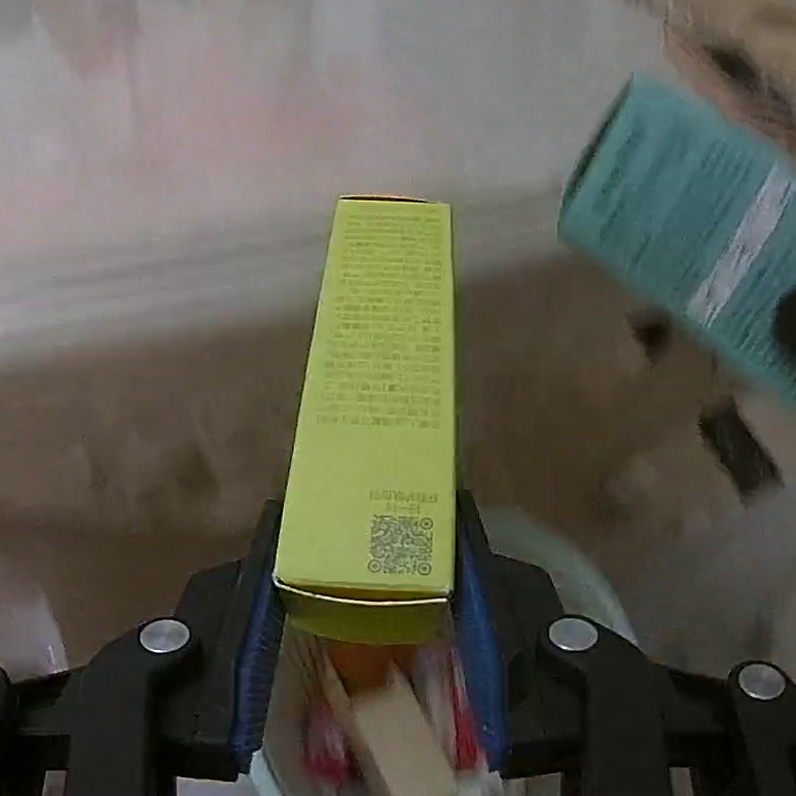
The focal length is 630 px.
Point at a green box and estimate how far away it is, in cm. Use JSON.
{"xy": [368, 523], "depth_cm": 9.6}
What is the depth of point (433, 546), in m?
0.094
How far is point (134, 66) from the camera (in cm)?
26.7
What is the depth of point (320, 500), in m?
0.098
